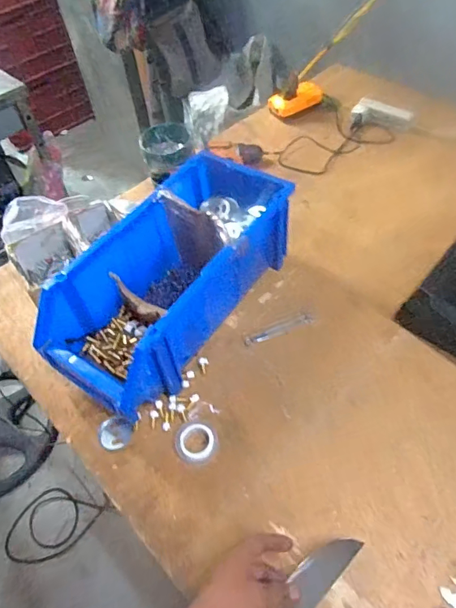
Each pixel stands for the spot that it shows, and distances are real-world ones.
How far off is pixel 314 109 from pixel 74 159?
1593 millimetres

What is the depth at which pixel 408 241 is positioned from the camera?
878 millimetres

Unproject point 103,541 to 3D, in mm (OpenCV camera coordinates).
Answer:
(-389, 744, 1393)

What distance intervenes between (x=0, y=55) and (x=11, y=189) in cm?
92.7

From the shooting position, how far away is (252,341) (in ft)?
2.53

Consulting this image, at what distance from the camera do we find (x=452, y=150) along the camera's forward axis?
3.342 feet

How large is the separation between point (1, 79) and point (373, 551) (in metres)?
1.76

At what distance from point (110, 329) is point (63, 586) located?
100.2 centimetres

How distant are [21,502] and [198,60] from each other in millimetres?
1558

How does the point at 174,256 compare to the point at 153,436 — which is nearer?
the point at 153,436

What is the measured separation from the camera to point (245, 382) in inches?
28.56

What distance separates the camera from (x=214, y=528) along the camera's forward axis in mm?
592

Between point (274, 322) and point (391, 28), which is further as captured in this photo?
point (391, 28)

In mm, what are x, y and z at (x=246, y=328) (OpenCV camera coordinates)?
(33, 44, 786)

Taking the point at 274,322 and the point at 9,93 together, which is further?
the point at 9,93

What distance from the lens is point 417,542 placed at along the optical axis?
22.36 inches

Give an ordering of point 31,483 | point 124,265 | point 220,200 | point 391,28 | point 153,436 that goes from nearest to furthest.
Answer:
point 153,436, point 124,265, point 220,200, point 391,28, point 31,483

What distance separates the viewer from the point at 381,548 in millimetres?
568

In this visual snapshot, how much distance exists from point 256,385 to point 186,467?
167 mm

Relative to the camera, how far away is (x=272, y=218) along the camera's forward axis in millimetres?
755

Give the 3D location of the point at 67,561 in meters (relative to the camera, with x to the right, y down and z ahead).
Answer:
(-0.486, 0.782, 1.347)

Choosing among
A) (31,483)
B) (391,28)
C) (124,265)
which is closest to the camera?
(124,265)

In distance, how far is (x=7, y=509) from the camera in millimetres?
1469
